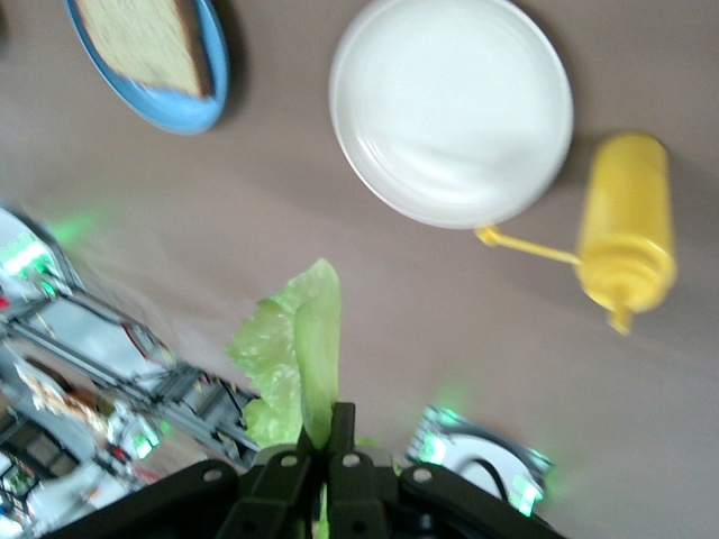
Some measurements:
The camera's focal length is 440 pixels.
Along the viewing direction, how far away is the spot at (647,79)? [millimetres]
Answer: About 296 mm.
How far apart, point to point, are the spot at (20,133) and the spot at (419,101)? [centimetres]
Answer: About 69.8 cm.
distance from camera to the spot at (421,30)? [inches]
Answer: About 13.1 in.
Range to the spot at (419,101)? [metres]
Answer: About 0.372 m.
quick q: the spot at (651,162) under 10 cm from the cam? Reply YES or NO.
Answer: NO.
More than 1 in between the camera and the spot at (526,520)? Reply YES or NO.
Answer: YES.
